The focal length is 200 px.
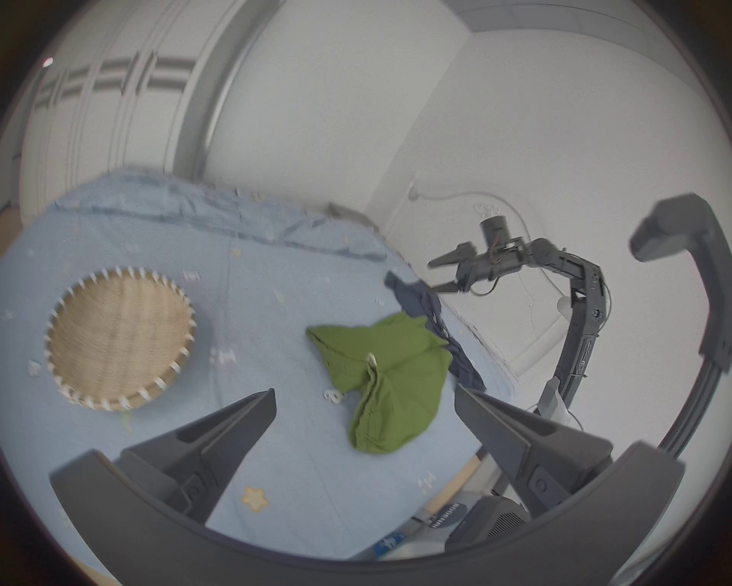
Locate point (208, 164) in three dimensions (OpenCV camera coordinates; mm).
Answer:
(-1192, -986, 1096)

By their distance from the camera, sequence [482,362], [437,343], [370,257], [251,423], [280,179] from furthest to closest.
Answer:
1. [280,179]
2. [370,257]
3. [482,362]
4. [437,343]
5. [251,423]

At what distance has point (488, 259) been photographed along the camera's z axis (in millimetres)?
362

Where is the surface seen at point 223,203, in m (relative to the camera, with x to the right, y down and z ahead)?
(-0.543, -0.345, 0.623)

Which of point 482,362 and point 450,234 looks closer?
point 482,362

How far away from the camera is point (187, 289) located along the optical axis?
1.183 ft

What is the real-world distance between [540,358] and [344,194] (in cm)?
192.5

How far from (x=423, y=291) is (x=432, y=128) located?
54.71 inches

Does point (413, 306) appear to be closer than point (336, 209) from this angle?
Yes

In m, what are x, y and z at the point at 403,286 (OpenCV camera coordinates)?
(0.174, -0.032, 0.886)

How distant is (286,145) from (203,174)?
27.31 inches

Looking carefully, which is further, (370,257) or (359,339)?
(370,257)

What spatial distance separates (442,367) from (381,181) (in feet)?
5.96

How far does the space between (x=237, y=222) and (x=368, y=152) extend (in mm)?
1485

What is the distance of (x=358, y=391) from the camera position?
0.40 m

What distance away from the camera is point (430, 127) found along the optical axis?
4.289 ft

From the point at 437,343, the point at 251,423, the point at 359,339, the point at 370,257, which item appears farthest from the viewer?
the point at 370,257

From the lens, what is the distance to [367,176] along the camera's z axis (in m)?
1.75

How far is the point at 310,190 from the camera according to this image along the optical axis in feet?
5.29

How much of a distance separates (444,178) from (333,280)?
3.555ft

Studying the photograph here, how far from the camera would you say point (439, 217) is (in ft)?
3.85

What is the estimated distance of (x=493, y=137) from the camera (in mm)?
872

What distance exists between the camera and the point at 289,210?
0.87 m
